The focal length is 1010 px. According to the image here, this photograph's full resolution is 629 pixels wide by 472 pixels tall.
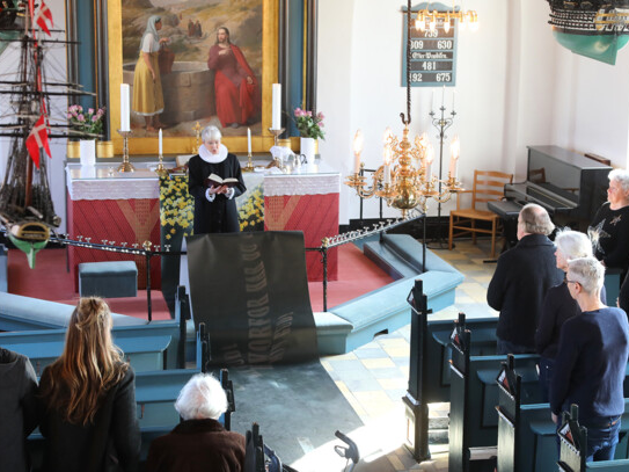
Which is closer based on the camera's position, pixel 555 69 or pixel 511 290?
pixel 511 290

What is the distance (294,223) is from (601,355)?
21.7 feet

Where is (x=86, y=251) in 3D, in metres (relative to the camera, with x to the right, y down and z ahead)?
(-2.36, 0.16, 10.54)

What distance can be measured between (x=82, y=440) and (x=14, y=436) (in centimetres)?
29

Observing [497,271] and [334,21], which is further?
[334,21]

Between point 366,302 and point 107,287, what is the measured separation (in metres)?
2.52

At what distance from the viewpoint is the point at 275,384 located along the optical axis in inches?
319

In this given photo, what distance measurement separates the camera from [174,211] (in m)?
10.2

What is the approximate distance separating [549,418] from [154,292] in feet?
19.8

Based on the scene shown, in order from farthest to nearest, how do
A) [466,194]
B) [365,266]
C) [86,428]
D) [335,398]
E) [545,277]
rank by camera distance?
[466,194] > [365,266] > [335,398] > [545,277] > [86,428]

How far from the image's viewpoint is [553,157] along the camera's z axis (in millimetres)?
12433

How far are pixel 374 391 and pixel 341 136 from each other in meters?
5.26

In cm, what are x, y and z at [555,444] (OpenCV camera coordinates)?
(121, 105, 504)

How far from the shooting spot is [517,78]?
43.7 ft

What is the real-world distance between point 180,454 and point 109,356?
1.72ft

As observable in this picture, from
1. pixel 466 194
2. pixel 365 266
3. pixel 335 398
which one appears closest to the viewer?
pixel 335 398

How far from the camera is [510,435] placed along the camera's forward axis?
16.8 feet

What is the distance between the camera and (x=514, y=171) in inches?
535

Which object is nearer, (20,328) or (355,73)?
(20,328)

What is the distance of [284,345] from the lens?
338 inches

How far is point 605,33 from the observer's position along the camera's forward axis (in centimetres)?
546

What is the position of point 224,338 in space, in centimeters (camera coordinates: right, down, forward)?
(-75, 84, 839)

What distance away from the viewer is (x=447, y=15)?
8.48 metres
